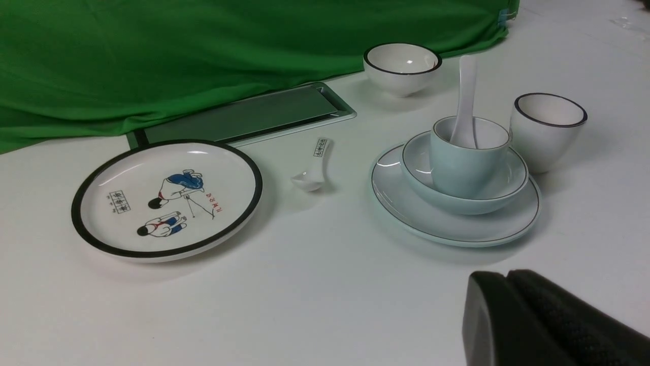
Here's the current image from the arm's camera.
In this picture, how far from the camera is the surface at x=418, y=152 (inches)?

19.8 inches

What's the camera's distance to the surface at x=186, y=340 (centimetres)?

36.8 centimetres

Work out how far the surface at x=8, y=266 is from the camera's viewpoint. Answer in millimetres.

427 millimetres

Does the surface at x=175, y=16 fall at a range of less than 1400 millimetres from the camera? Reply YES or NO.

YES

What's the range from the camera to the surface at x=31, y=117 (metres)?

0.571 metres

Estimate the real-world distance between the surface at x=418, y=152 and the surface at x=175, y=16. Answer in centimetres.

35.2 centimetres

